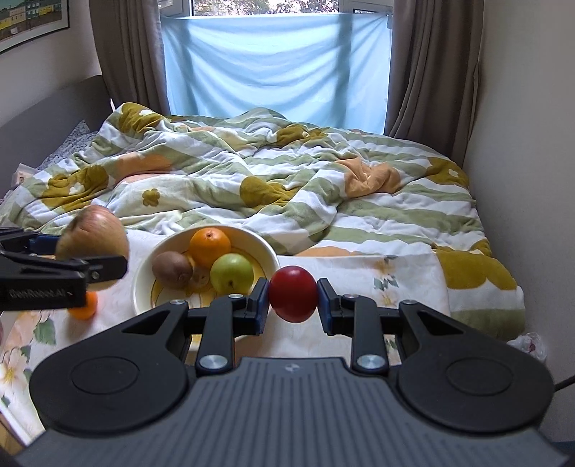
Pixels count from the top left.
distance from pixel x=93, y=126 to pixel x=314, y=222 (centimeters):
147.7
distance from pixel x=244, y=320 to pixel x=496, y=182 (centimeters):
109.8
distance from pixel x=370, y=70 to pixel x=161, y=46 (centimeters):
115.1
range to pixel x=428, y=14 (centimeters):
77.8
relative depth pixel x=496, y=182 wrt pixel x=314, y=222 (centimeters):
14.2
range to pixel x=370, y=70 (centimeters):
121.2
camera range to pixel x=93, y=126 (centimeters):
121.7
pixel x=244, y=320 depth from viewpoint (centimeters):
9.4
